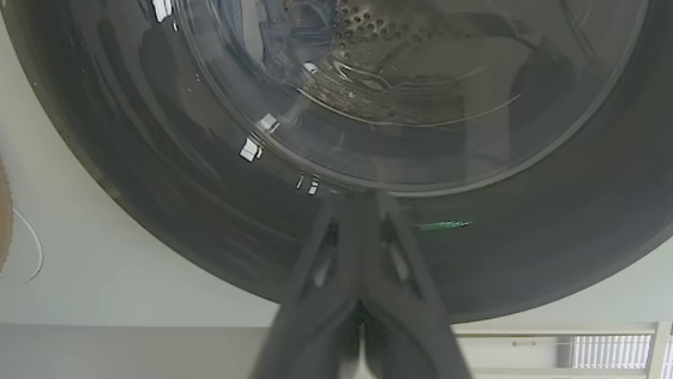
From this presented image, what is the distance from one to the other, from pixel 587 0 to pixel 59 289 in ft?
1.654

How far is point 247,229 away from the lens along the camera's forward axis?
1.411 feet

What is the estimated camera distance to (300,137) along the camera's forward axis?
432 millimetres

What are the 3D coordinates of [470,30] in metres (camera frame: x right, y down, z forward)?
(0.091, -0.106, 0.379)

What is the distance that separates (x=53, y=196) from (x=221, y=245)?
0.167 m

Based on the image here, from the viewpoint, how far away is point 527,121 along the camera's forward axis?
39.0 cm

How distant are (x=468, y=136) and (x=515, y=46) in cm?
7.1

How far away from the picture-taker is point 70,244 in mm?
525

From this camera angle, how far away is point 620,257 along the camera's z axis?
0.395 metres

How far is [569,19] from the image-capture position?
354mm

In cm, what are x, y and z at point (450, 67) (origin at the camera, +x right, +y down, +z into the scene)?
(8.0, -8.4, 39.4)

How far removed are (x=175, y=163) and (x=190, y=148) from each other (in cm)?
1.4

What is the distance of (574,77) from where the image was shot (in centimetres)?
36.7

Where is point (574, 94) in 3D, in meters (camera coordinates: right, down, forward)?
(0.157, -0.062, 0.371)

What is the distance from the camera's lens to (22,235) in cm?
52.7

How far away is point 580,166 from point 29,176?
1.397 feet

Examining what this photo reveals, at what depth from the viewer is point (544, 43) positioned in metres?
0.366

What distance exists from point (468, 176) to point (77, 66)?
26.9 cm
